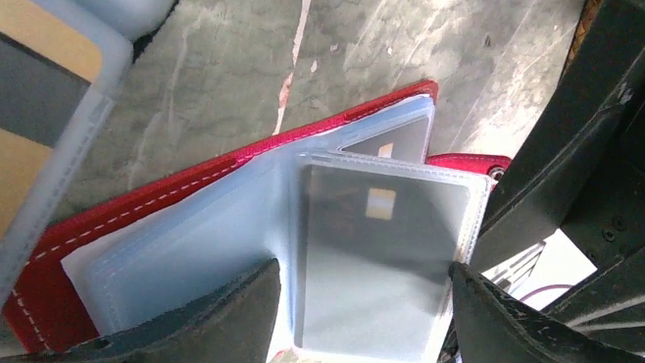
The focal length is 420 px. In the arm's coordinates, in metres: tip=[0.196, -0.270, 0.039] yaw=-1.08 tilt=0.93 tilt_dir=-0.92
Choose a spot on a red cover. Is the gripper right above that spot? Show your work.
Red cover: at (45, 314)
Going straight down, the gripper lands at: (363, 269)
Gap right in the image ≈ -0.077 m
Gap up in the image ≈ 0.034 m, ignoring height (the point only appears below the landing spot because of the viewpoint)
Image right, in the arm's axes = (cos(yaw), sin(yaw)) = (cos(-1.08), sin(-1.08)) = (0.471, -0.882)
Image up, in the arm's axes = (-sin(yaw), cos(yaw)) = (0.882, 0.471)
Move = gap right * image right + gap up * image up = -0.077 * (0.471, -0.882) + 0.034 * (0.882, 0.471) = (-0.006, 0.084) m
Goal = tip + move = (0.196, -0.270) + (-0.006, 0.084) = (0.190, -0.186) m
Length of the move = sqrt((-0.006)^2 + 0.084^2) = 0.084 m
Lined up (within 0.02 m)? 0.084 >= 0.02, so no
